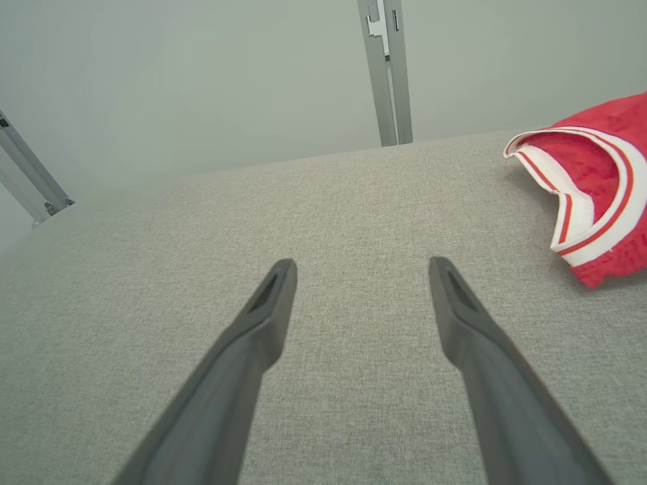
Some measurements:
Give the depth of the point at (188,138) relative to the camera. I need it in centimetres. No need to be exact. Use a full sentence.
The point at (188,138) is at a depth of 85 cm.
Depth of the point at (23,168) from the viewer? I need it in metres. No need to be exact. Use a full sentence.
The estimated depth of the point at (23,168) from the camera is 0.93 m.
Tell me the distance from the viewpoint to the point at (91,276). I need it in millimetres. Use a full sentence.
Relative to the camera, the point at (91,276) sits at a depth of 374 mm.
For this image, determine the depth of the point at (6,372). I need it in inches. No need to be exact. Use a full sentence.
Measured from the camera, the point at (6,372) is 12 in away.
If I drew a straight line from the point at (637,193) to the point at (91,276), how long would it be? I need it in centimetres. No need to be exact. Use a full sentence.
The point at (637,193) and the point at (91,276) are 49 cm apart.
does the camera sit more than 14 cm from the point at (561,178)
yes
